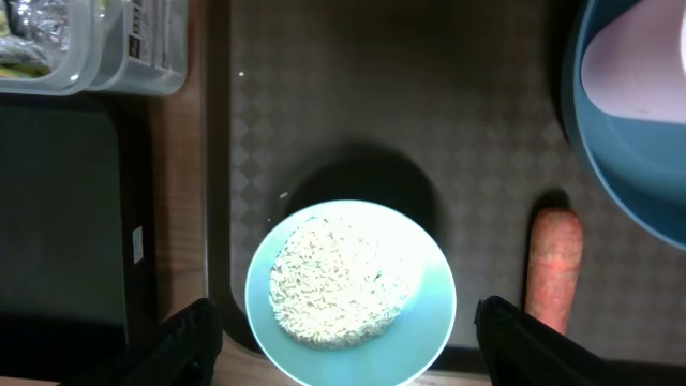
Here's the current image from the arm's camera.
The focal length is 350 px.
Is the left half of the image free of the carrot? yes
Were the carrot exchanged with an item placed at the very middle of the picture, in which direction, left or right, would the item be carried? right
